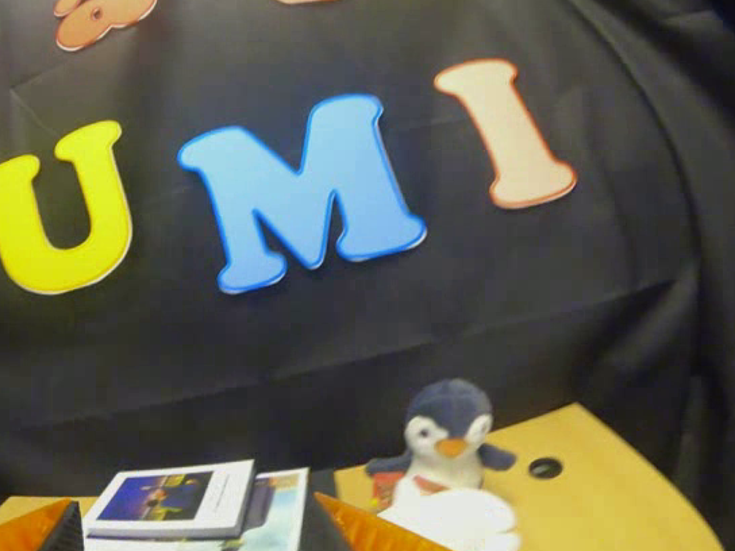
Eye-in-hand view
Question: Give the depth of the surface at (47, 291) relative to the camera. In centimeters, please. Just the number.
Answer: 65.5

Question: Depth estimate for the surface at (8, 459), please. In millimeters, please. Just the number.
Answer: 656

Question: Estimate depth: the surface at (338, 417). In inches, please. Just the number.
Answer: 29.4

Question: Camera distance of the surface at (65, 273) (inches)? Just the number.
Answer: 25.9

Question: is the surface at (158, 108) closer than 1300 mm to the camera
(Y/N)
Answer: Y.

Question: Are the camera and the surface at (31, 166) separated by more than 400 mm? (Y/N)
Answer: Y.

